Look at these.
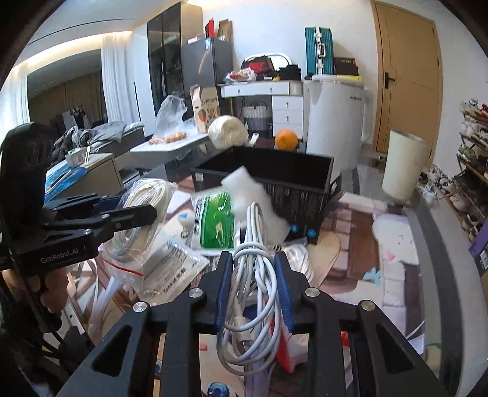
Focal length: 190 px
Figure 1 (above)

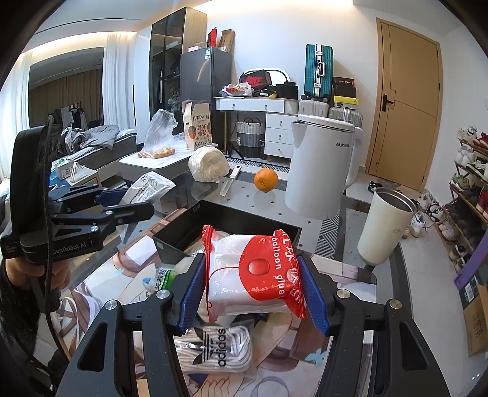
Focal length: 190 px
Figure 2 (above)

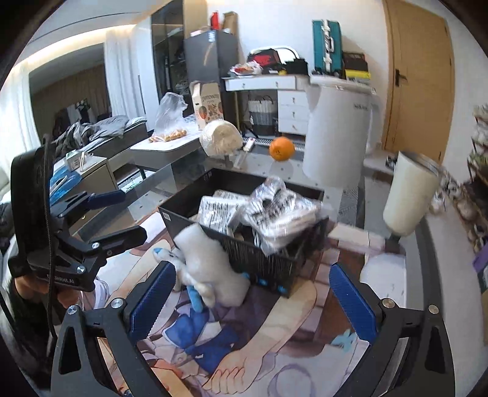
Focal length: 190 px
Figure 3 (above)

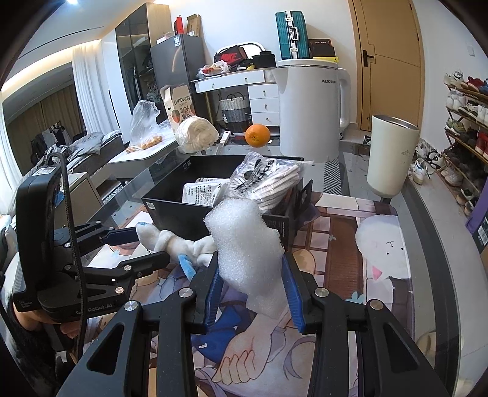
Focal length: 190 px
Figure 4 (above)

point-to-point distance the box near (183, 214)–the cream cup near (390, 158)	294 mm
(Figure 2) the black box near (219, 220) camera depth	319 mm
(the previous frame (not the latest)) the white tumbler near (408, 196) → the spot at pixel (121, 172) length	2075 mm
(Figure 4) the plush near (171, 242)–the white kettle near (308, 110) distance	331 mm
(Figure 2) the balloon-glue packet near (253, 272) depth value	99 mm
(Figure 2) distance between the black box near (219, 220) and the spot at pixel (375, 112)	2308 mm
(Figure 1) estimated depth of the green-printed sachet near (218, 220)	200 mm
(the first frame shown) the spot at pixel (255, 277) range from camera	104 mm
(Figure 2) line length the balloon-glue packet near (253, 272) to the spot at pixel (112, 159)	1985 mm
